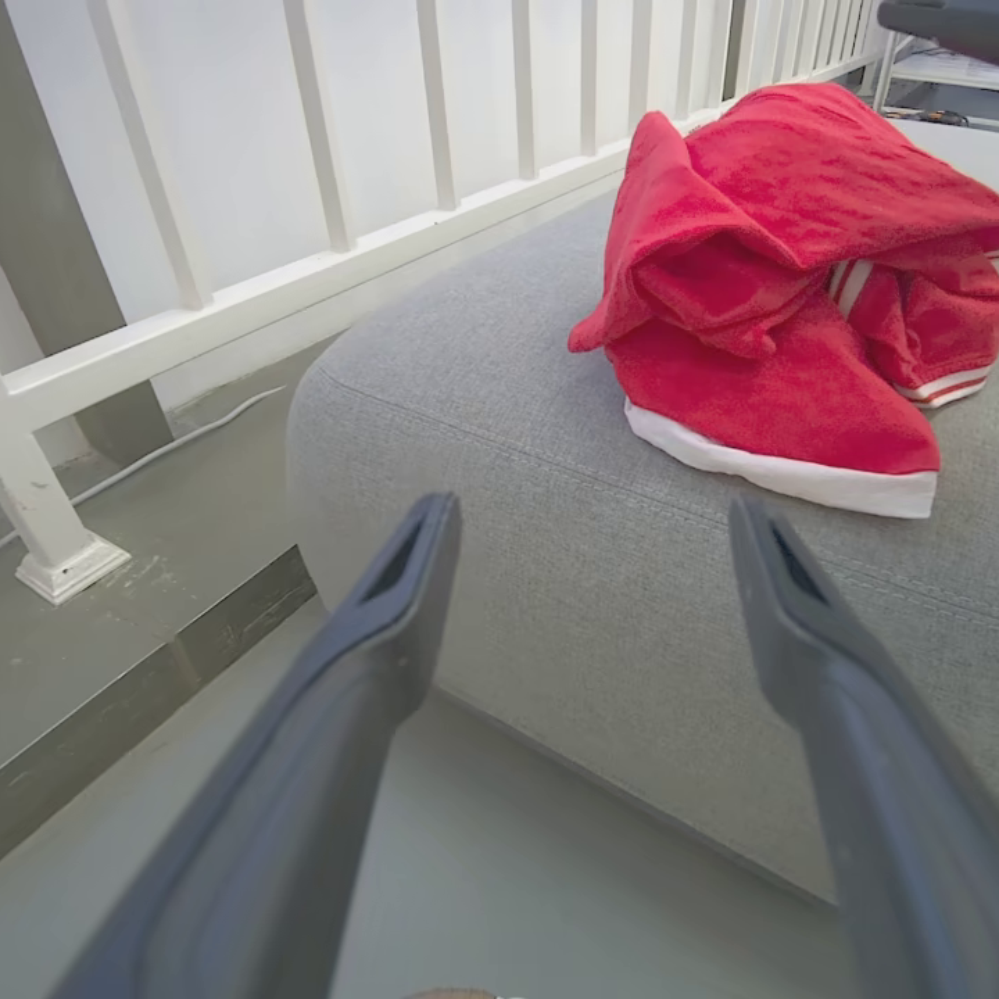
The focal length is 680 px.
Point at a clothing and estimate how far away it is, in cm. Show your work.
Location: (794, 293)
Edge pixels: (688, 467), (905, 134)
Size in pixels = √((905 - 688)² + (467 - 134)²) = 397 px
Actual size ≈ 19.2 cm
Depth = focal length × actual size / size in pixels = 680 × 19.2 / 397 = 32.9 cm
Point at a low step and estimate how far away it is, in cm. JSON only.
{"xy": [33, 694], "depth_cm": 52.2}
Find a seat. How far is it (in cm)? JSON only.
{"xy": [658, 584], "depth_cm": 34.2}
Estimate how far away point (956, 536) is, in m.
0.302
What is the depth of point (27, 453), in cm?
55.2
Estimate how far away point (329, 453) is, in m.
0.442
